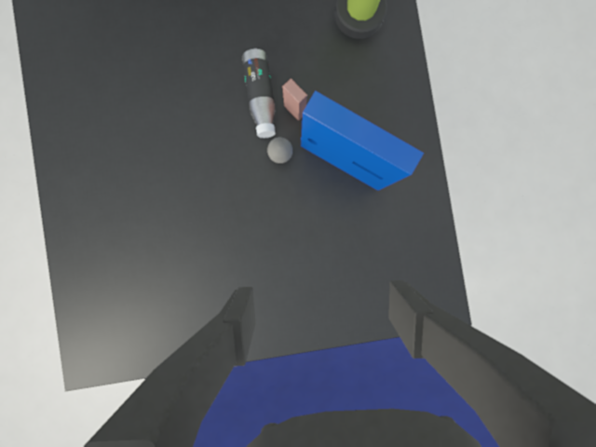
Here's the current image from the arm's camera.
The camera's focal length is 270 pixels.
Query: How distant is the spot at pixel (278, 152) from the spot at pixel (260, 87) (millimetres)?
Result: 112 mm
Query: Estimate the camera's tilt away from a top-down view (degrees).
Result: 1°
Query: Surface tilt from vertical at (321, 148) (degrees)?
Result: 0°
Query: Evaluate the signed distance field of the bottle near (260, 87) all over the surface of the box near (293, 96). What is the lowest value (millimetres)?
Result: 17 mm
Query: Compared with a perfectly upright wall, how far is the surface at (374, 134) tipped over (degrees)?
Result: 90°
